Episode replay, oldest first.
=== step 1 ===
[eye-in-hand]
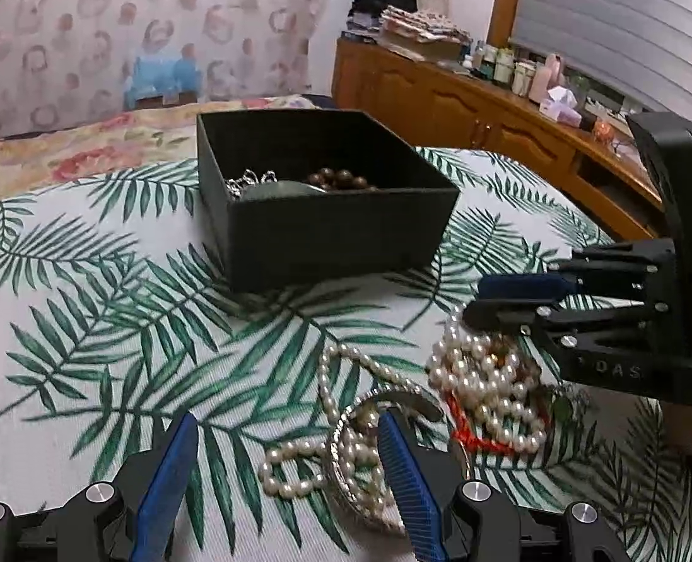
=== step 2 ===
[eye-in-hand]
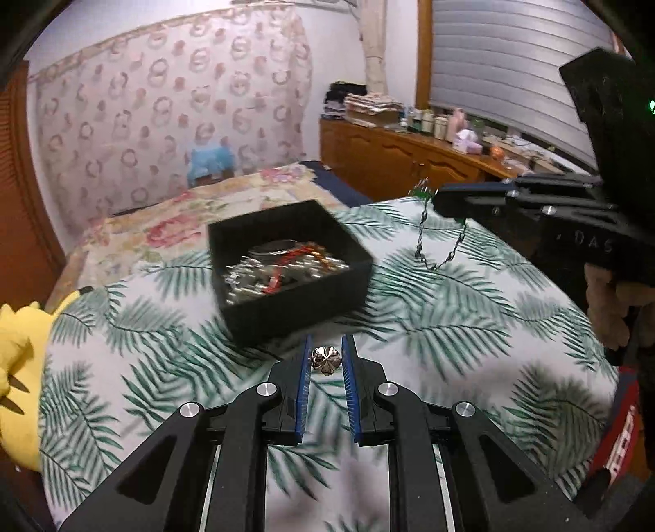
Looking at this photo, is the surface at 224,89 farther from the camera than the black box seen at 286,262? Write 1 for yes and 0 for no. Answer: 1
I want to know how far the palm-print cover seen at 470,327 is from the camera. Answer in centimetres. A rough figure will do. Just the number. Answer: 22
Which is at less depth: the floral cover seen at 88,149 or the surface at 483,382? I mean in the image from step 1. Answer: surface at 483,382
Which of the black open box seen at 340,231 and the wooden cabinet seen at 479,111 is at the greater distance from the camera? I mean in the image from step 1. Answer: wooden cabinet
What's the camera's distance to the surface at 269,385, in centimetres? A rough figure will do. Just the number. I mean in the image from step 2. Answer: 8
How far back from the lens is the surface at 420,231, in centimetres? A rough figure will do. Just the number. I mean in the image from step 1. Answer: 22
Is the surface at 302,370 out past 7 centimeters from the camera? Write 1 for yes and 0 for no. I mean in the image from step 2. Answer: 1
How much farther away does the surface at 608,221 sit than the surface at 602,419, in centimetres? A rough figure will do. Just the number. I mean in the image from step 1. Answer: 84
